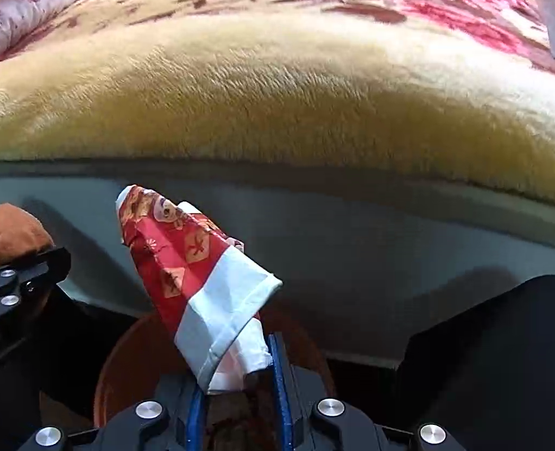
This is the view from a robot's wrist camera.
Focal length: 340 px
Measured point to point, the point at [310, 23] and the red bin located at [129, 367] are 14.2 in apart.
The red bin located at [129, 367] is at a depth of 12.3 in.
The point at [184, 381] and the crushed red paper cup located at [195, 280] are 1.2 in apart.
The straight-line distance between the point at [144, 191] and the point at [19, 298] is 2.3 in.
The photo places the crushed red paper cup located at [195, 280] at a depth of 3.5 in.
